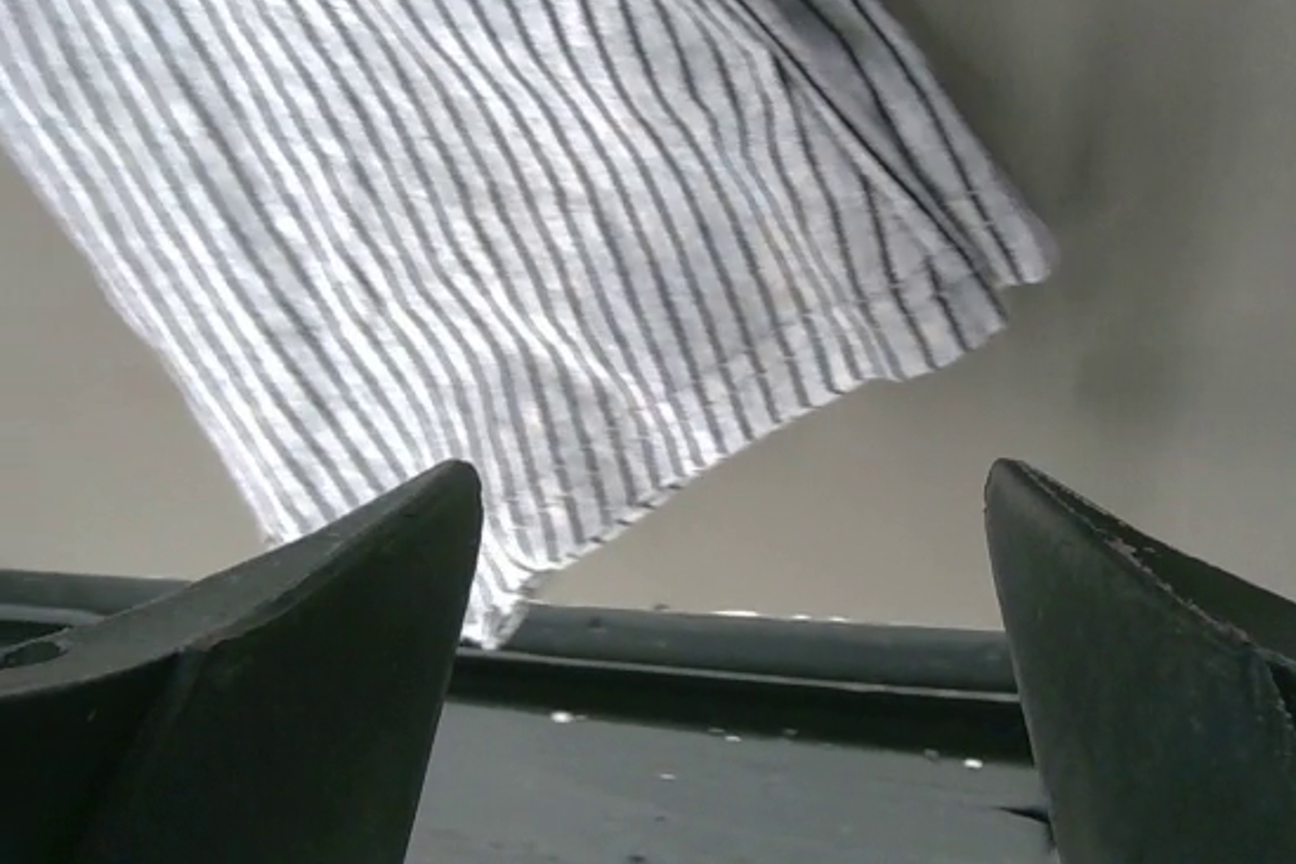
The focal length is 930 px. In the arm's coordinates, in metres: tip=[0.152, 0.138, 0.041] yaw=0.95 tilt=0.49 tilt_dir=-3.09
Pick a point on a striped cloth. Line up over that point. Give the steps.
Striped cloth: at (463, 114)
Where the gripper would land: (789, 381)
Offset right in the image ≈ -0.063 m
Offset up in the image ≈ 0.046 m
Image right, in the arm's axes = (cos(yaw), sin(yaw)) = (cos(0.95), sin(0.95)) = (0.582, 0.813)
Image up, in the arm's axes = (-sin(yaw), cos(yaw)) = (-0.813, 0.582)
Move = offset right × image right + offset up × image up = -0.063 × (0.582, 0.813) + 0.046 × (-0.813, 0.582) = (-0.074, -0.024) m
New position = tip + move = (0.152, 0.138) + (-0.074, -0.024) = (0.078, 0.114) m
Length of the move = √((-0.074)² + (-0.024)²) = 0.078 m
Lined up before the move (within 0.02 m)? 0.078 ≥ 0.02, so no
